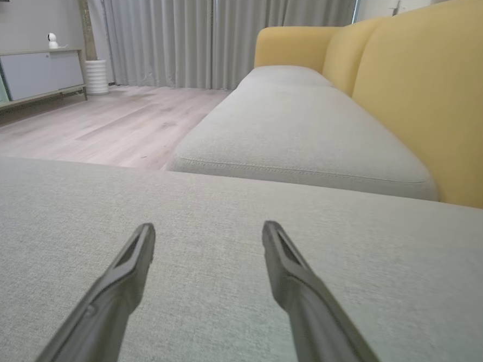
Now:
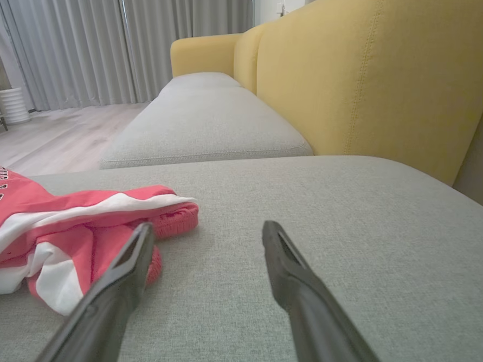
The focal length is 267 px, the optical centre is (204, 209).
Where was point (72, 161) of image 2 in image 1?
[140, 141]
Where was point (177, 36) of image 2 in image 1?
[266, 24]
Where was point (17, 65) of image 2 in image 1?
[106, 38]
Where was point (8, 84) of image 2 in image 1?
[94, 55]
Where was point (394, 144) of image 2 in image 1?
out of view
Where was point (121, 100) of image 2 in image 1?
[196, 84]
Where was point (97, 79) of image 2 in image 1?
[177, 60]
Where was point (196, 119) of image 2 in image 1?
[288, 123]
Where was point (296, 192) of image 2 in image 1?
[468, 282]
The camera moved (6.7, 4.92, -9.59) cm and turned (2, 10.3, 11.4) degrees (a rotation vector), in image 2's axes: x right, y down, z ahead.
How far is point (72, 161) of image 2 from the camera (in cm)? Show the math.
Match in image 1: (140, 141)
Lens distortion: small
Corrected for the turn = (140, 141) rotated by (-2, -10.3, -11.4) degrees = (75, 166)
Disparity in y = 166 - 161 = 5 px, too small to triangulate
Depth by eye ≈ 172.7 cm
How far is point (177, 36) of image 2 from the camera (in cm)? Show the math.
Match in image 1: (266, 24)
Lens distortion: small
Corrected for the turn = (266, 24) rotated by (-2, -10.3, -11.4) degrees = (181, 36)
Disparity in x = 181 - 177 = 4 px, too small to triangulate
Depth by eye ≈ 328.6 cm
